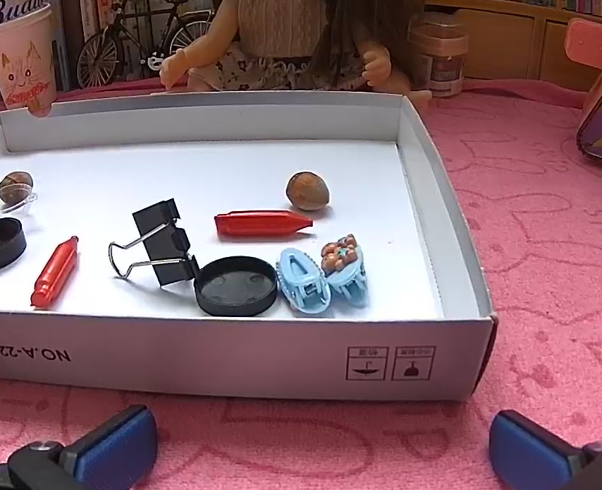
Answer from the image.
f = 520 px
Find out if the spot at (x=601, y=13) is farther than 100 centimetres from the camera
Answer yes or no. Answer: no
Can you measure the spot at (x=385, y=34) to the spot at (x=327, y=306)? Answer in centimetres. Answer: approx. 27.7 centimetres
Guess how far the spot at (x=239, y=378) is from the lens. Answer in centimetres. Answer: approx. 15.8 centimetres
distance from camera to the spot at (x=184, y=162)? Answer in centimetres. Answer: approx. 32.2 centimetres
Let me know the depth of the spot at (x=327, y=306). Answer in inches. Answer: approx. 7.7 inches
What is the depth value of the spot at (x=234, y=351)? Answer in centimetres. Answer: approx. 15.2 centimetres
